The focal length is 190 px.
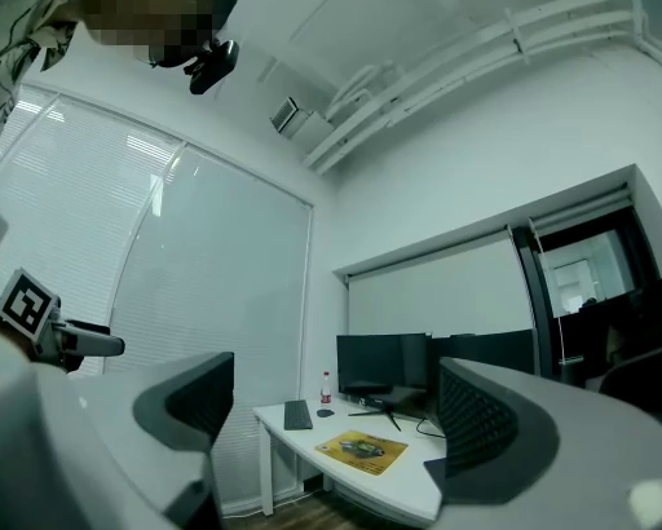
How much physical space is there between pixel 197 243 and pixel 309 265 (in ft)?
2.720

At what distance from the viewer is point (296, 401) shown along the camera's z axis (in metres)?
1.093

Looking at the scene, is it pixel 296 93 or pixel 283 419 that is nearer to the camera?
pixel 283 419

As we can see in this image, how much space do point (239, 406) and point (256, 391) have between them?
5.43 inches

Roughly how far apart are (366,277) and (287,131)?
63.62 inches

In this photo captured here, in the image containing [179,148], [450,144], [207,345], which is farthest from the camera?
[450,144]

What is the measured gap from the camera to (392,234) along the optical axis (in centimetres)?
134.1

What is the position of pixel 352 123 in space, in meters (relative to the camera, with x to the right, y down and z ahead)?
(0.175, -1.160, 1.399)

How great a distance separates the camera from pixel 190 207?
1.042 m

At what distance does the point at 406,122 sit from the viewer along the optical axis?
1.561 meters

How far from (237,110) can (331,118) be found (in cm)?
87.6

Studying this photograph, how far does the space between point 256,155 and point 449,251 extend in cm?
164.6

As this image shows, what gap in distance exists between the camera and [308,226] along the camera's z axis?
168.6 cm

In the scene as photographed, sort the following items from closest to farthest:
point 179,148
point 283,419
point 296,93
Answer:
1. point 283,419
2. point 179,148
3. point 296,93

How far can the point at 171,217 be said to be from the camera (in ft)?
3.121

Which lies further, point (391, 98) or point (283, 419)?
point (391, 98)

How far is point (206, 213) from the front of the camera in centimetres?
110.7

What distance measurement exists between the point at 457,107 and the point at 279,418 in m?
2.450

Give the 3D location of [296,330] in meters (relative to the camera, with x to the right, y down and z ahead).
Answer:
(-0.246, 0.468, 1.352)

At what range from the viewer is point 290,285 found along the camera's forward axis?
1417 mm

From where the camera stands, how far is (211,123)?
1.221 m

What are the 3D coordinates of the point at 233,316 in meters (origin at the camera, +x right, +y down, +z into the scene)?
(-0.585, 0.306, 1.083)

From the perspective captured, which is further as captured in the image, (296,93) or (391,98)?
(296,93)
